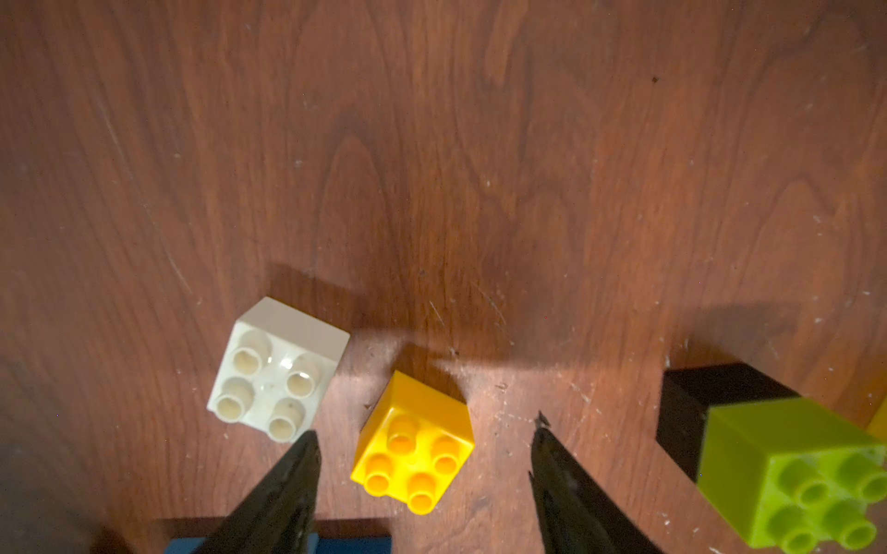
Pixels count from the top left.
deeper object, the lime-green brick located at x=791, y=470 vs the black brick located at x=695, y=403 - the black brick
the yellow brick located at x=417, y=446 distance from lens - 104 mm
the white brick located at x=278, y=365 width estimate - 31 mm
